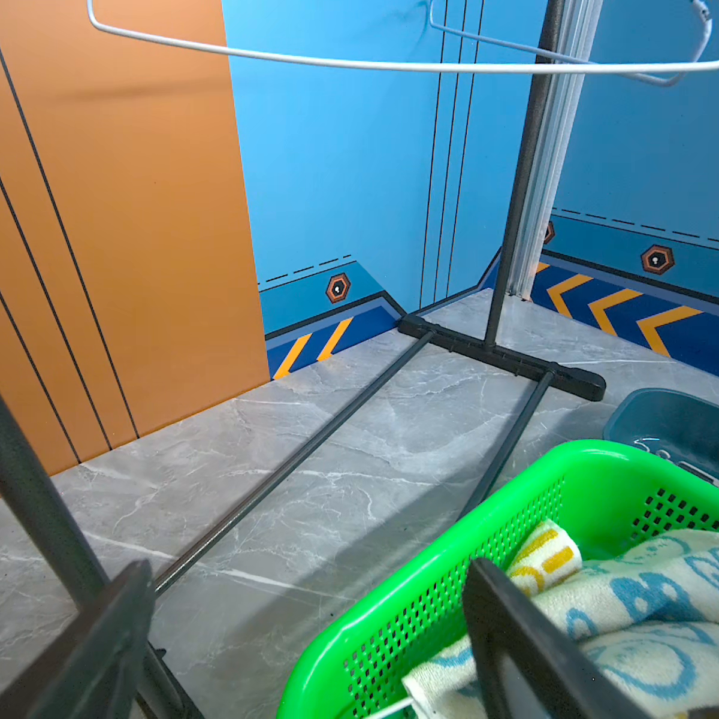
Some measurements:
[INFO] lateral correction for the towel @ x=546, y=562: right
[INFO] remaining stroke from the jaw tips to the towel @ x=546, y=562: 148 millimeters
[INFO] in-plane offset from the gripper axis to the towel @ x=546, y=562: right: 181 millimeters / down: 189 millimeters
